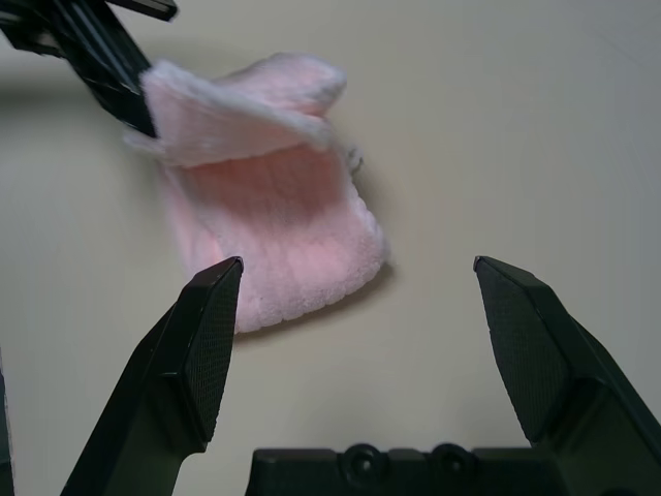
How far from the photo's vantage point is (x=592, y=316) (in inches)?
10.00

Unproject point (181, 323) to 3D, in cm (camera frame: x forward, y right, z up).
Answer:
(8.8, -3.1, -1.7)

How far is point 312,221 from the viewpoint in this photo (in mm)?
275

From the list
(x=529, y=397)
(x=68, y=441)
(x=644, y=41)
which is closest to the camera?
(x=529, y=397)

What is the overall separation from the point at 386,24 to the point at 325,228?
0.224m

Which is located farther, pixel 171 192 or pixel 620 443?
pixel 171 192

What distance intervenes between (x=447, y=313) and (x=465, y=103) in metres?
0.175

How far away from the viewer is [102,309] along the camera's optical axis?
0.265m

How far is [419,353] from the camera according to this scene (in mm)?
255

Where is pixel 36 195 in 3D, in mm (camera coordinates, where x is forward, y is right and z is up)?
(292, -209, 38)

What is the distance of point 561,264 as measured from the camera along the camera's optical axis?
0.268 m

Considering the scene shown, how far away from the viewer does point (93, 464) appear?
0.062 meters

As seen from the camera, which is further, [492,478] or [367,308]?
[367,308]

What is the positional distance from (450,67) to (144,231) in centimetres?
28.0

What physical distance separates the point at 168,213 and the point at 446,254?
198 millimetres

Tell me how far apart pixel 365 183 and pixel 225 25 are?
0.213 m

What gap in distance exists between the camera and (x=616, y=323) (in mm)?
251

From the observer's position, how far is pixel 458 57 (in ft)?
1.141

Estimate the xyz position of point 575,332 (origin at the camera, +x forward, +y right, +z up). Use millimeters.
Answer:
(84, 52, -18)

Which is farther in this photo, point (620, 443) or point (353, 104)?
point (353, 104)

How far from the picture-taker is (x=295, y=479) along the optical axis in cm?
6.1

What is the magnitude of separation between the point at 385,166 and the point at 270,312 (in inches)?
5.49

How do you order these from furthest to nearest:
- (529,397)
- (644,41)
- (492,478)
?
(644,41), (529,397), (492,478)
